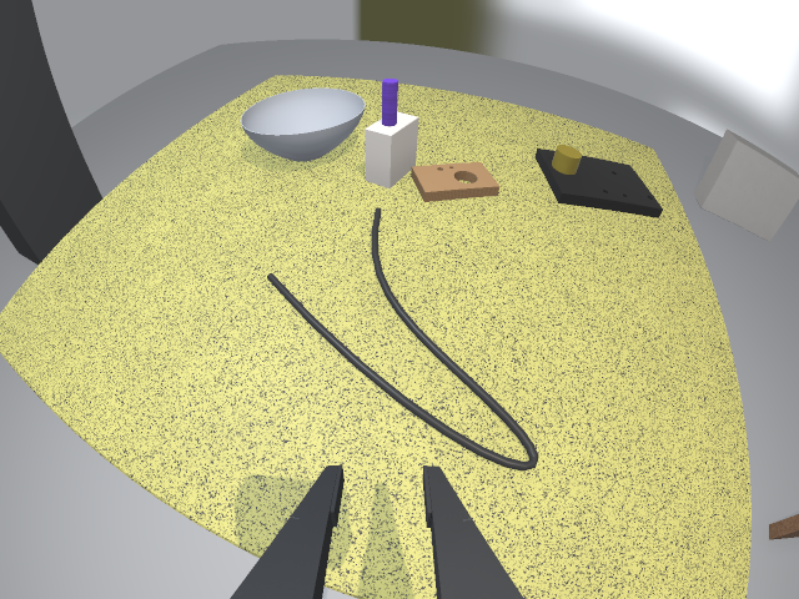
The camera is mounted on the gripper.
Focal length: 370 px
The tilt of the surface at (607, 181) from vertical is 90°.
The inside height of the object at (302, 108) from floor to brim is 5.9cm.
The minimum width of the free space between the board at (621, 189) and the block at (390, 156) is 17.1cm.
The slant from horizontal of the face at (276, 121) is 50°.
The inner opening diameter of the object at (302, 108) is 15.6cm.
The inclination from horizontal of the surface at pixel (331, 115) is 49°.
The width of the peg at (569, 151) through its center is 3.5cm.
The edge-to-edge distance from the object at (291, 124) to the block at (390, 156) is 3.3cm.
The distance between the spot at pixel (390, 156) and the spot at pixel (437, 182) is 6.0cm.
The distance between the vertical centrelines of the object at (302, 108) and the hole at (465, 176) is 21.5cm.
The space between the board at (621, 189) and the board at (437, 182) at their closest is 7.7cm.
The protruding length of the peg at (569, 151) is 2.6cm.
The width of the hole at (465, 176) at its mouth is 2.7cm.
